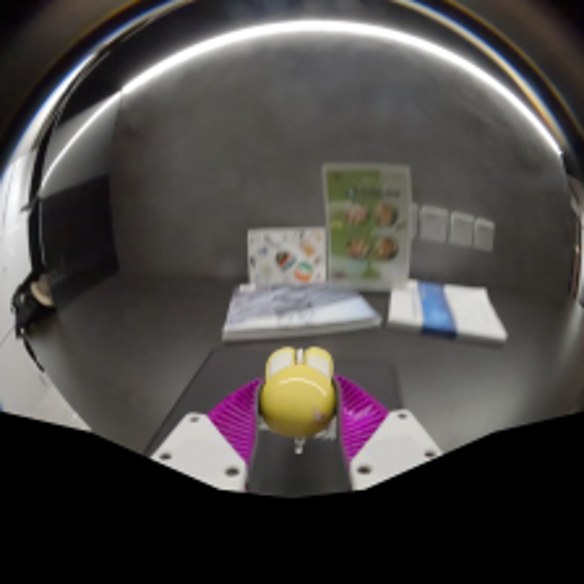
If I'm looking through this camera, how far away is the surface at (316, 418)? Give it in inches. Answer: 4.6 in
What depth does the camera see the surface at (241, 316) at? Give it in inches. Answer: 17.7 in
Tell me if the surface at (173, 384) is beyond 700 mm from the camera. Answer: no
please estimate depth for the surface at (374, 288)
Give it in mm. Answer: 566 mm
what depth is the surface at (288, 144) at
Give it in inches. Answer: 20.7 in
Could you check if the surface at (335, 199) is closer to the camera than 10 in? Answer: no
